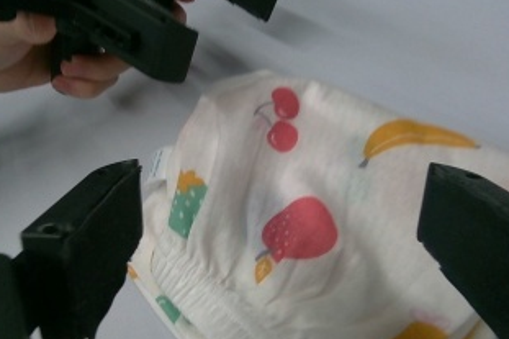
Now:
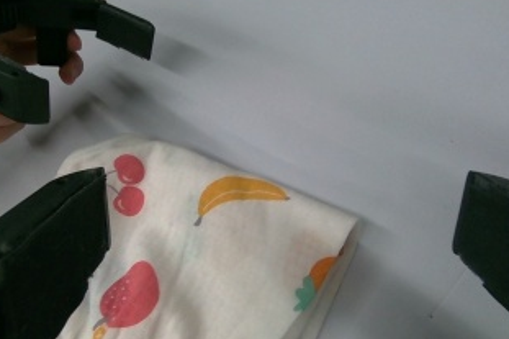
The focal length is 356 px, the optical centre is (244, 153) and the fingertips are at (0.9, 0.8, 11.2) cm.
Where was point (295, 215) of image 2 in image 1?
[491, 163]
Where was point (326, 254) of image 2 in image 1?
out of view
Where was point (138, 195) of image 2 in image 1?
[291, 132]
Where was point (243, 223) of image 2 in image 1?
[424, 168]
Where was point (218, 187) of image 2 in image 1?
[391, 129]
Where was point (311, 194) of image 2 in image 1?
[499, 145]
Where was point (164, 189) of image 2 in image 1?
[322, 128]
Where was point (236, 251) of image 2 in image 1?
[415, 196]
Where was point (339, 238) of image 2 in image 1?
out of view
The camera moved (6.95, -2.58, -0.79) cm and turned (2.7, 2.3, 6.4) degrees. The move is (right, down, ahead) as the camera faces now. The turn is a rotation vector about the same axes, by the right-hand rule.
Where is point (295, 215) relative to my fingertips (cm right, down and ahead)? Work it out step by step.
Same point in image 1: (491, 163)
Lens distortion: small
Corrected for the turn = (491, 163) rotated by (-2.7, -2.3, -6.4) degrees = (471, 153)
Shift in x = 471 - 295 = 176 px
Pixels from centre = 471 - 244 = 227 px
Depth = (focal length * move right - pixels from centre * move ahead) / shift = (356 * 6.95 - 227 * (-0.79)) / 176 = (2474.2 - (-179.33)) / 176 = 2653.53 / 176 = 15.1 cm
Right of the camera = (x - centre x) * depth / focal length = (295 - 244) * 15.1 / 356 = 2.2 cm
Down from the camera = (y - centre y) * depth / focal length = (215 - 153) * 15.1 / 356 = 2.6 cm
From the fingertips = (right, down, depth) - fingertips = (2.2, 2.6, 15.1) - (0.9, 0.8, 11.2) = (1.3, 1.8, 3.9) cm
Would closing now pinch that exact spot? no
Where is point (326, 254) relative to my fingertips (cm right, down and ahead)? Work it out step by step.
Same point in image 1: out of view, so can't triangulate
Estimated depth: about 13.5 cm
Right of the camera = (x - centre x) * depth / focal length = (326 - 244) * 13.5 / 356 = 3.1 cm
Down from the camera = (y - centre y) * depth / focal length = (254 - 153) * 13.5 / 356 = 3.8 cm
From the fingertips = (right, down, depth) - fingertips = (3.1, 3.8, 13.5) - (0.9, 0.8, 11.2) = (2.2, 3.0, 2.3) cm
Would closing now pinch that exact spot? no
